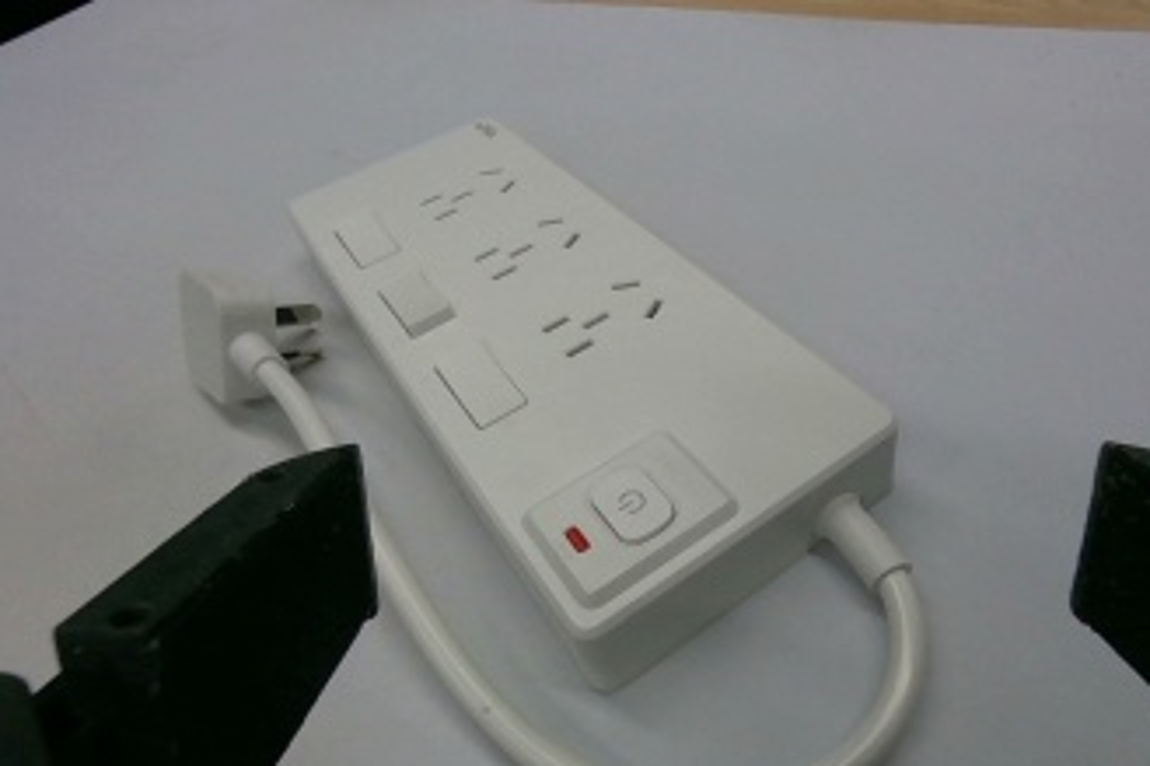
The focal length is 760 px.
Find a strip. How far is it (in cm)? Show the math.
Position in the image: (592, 369)
Endpoints: (445, 452), (708, 280)
Size in pixels = √((708 − 445)² + (452 − 280)²) = 314 px
Physical size ≈ 8.4 cm
Depth = focal length × physical size / size in pixels = 760 × 8.4 / 314 = 20.3 cm
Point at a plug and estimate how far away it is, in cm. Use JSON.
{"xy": [232, 334], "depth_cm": 21.4}
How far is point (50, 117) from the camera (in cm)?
42.2
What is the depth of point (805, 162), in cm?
28.8
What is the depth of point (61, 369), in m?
0.26
